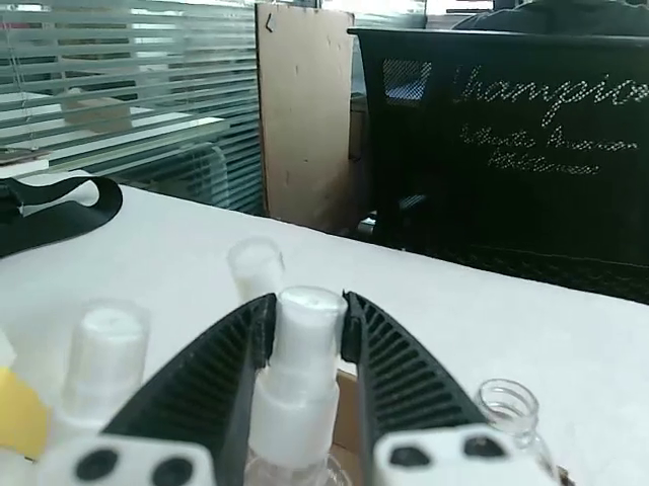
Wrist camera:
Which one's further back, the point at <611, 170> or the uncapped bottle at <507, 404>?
point at <611, 170>

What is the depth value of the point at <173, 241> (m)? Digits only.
0.517

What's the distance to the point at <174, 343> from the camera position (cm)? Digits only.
35.5

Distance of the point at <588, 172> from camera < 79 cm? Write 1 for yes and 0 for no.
1

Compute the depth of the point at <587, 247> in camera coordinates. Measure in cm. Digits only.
63.7

